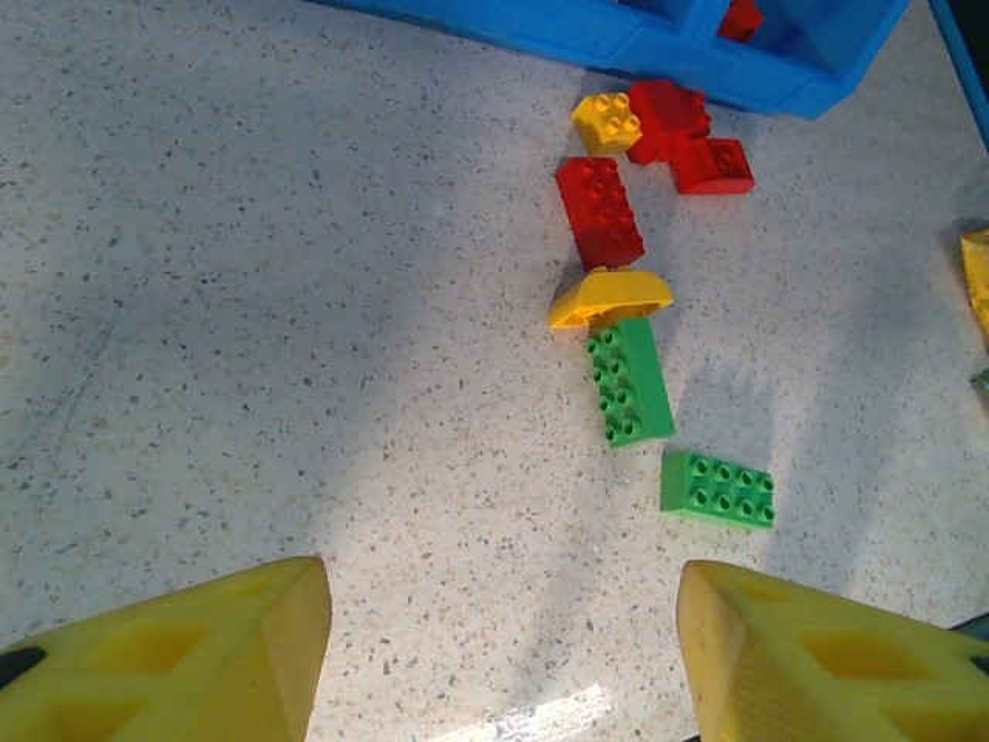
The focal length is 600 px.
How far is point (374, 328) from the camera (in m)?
0.28
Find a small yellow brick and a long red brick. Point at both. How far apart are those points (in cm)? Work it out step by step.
Small yellow brick: at (606, 119), depth ≈ 36.5 cm
Long red brick: at (600, 211), depth ≈ 33.7 cm
Difference in the image plane ≈ 6.4 cm
Depth difference = 36.5 - 33.7 = 2.8 cm
Straight-line distance = √(difference in the image plane² + depth difference²) = √(6.4² + 2.8²) = 7.0 cm
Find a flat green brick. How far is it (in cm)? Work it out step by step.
Pixel: (717, 489)
Edge pixels: (713, 518), (723, 460)
Span in the image = √((723 - 713)² + (518 - 460)²) = 59 px
True span ≈ 3.1 cm
Depth = focal length × true span / span in the image = 600 × 3.1 / 59 = 31.5 cm
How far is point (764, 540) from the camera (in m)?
0.35
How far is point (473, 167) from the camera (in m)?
0.34
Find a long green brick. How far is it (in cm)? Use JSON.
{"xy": [629, 381], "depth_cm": 30.7}
